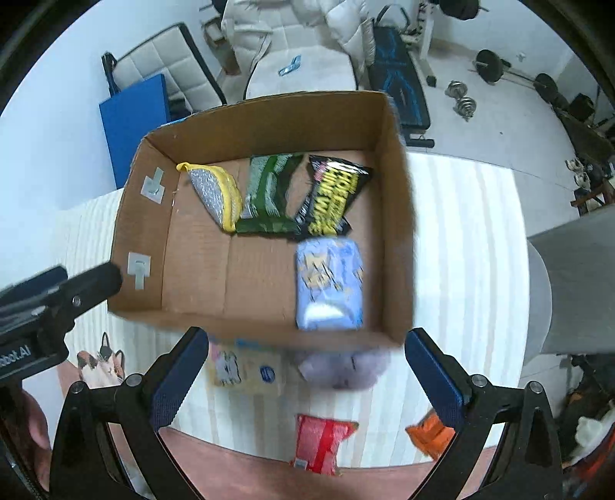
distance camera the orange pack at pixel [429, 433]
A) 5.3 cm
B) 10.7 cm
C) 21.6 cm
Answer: C
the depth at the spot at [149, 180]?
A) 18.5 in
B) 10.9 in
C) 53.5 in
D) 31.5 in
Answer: B
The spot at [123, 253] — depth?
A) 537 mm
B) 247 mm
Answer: B
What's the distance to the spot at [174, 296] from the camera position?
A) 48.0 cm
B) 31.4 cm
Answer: B
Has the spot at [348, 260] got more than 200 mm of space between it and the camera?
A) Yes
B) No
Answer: A
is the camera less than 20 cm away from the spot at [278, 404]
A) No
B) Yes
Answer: A
